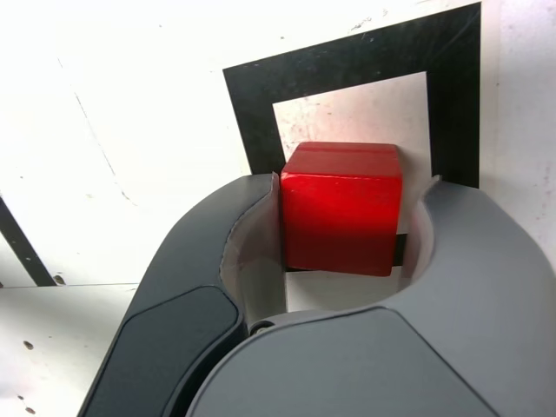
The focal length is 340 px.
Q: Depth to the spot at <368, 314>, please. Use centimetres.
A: 6.2 cm
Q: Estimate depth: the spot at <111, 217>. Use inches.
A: 7.8 in
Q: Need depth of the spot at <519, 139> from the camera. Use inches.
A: 5.1 in
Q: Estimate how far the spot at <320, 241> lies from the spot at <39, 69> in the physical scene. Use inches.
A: 6.3 in
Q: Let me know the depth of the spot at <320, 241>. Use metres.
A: 0.122 m
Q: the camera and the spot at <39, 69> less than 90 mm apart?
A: no
